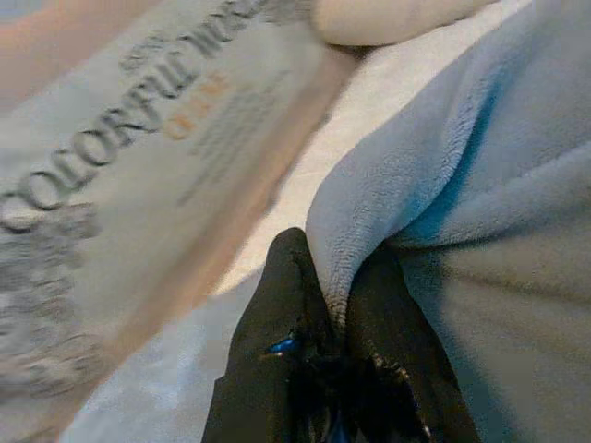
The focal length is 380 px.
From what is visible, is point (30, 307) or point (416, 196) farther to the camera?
point (30, 307)

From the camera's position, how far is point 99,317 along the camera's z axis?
0.54 metres

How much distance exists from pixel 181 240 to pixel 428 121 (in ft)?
1.93

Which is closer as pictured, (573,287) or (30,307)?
(573,287)

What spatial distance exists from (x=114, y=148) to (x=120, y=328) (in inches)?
10.71

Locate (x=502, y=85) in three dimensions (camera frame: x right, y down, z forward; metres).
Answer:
(0.046, -0.030, 0.083)

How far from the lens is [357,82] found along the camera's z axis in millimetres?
858

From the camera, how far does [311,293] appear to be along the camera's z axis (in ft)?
0.22

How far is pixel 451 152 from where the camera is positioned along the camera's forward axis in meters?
0.08

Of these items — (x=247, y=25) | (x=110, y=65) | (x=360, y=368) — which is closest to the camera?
(x=360, y=368)

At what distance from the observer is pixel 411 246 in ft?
0.29

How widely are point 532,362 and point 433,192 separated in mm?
38

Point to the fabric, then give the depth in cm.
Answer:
[434, 166], 7.8 cm

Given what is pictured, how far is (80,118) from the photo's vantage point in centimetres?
57.0

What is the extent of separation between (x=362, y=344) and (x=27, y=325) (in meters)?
0.56

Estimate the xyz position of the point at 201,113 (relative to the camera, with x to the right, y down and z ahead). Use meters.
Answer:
(-0.163, -0.194, 0.683)

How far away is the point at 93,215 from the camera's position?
0.55 meters

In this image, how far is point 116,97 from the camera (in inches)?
23.78
